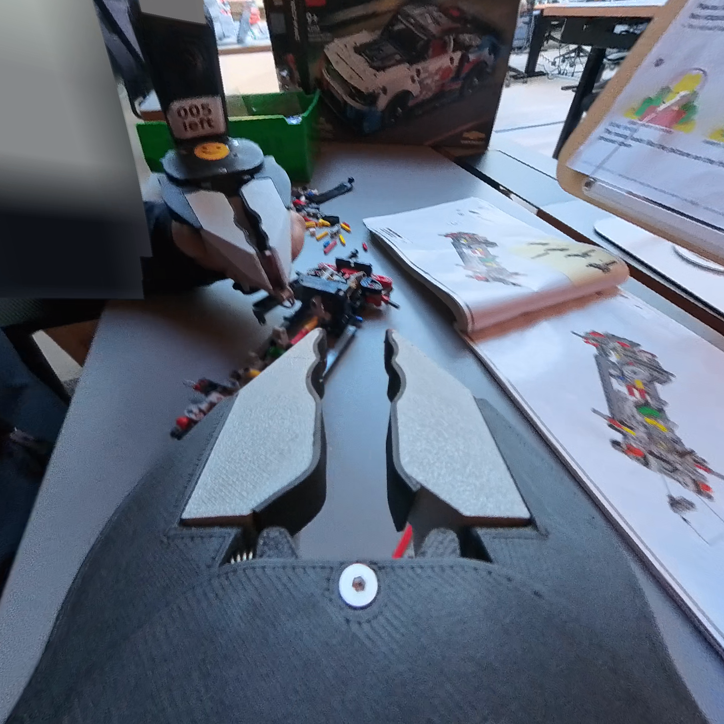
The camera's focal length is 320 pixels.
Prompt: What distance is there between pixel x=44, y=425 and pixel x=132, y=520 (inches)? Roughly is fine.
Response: 13 in

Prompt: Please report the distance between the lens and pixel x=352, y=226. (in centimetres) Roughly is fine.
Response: 48 cm

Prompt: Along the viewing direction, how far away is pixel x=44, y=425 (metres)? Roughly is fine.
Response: 0.28 m

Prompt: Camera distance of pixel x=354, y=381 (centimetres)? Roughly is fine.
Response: 28 cm

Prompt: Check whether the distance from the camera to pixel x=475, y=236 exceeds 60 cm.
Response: nope

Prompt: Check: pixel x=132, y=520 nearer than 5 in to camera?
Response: yep

